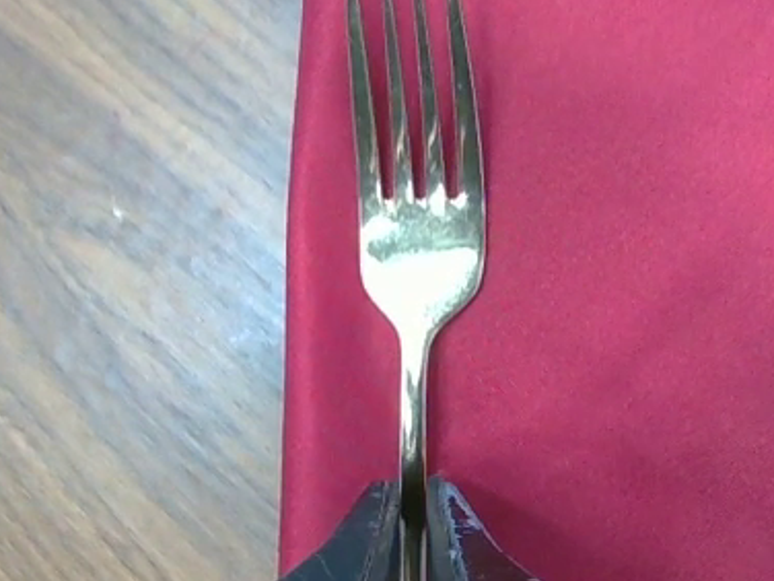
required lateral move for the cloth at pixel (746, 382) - right
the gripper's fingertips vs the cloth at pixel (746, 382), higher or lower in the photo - lower
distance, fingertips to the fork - 5cm
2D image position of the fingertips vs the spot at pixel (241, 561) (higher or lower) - higher
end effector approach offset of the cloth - 1cm
